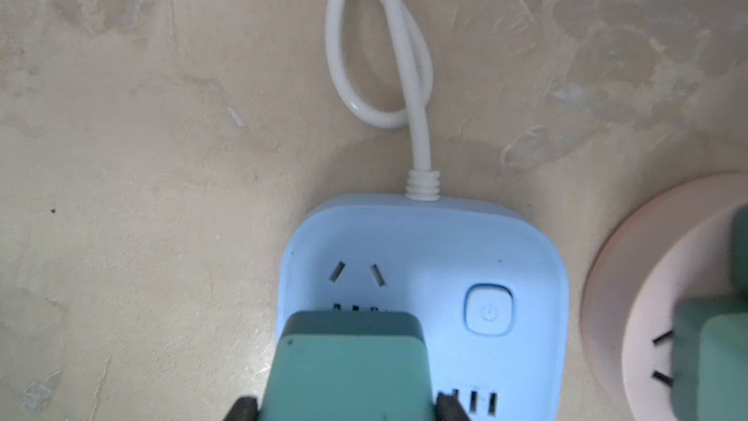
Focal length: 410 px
Question: With an aperture of 1.2 inches, is the gripper wide enough for the power button?
Answer: yes

Question: Hey, the place where the blue socket block at (528, 371) is: how would the power button at (488, 312) have to move to get there, in the camera's left/right, up/down and forward/back?
Answer: right 0.6 inches, down 0.7 inches, forward 0.1 inches

